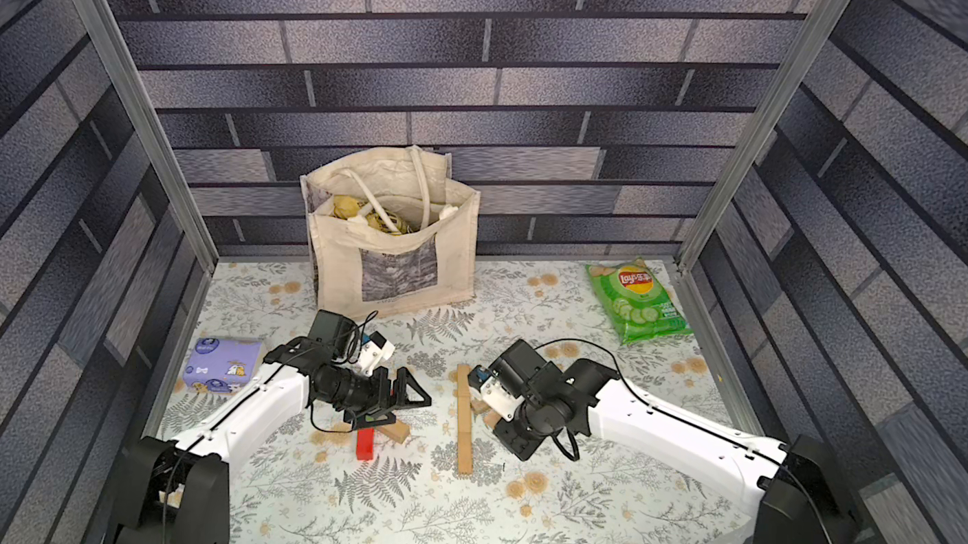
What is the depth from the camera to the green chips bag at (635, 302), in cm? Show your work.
Actual span: about 14.9 cm
Edges: (607, 319), (663, 284)
Span in the image = sqrt((663 - 607)^2 + (319 - 284)^2) = 66 px
Focal length: about 500 px
Depth = focal length * actual span / span in the image = 500 * 14.9 / 66 = 112.9 cm
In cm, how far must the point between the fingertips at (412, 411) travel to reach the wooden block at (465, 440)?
16.2
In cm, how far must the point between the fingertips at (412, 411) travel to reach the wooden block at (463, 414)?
16.7
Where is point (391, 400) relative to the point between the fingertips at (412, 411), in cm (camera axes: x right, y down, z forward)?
-2.9, -3.5, -8.8
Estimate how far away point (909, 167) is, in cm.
68.7
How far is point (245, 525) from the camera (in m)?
0.84
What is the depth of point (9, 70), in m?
0.66
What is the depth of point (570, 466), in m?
0.91
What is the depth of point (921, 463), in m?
0.68
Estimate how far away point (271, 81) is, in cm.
93.0
